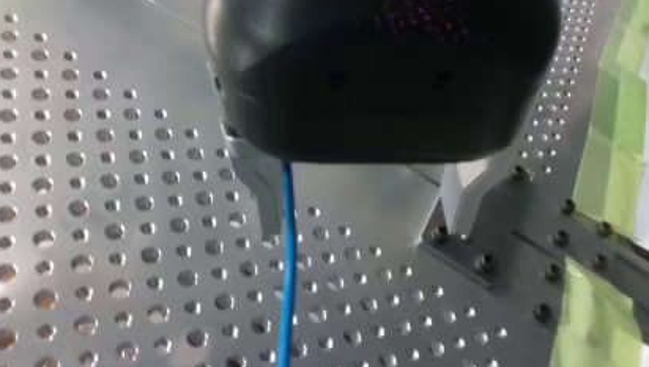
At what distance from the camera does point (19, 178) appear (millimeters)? Approximately 221 mm.
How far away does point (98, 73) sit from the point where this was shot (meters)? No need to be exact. I'd say 0.27 m.
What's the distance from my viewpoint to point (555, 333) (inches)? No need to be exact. 10 in or so.
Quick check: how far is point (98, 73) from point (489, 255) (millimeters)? Roughly 242 mm.
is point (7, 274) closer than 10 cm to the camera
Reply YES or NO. NO
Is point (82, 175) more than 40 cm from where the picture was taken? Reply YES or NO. NO
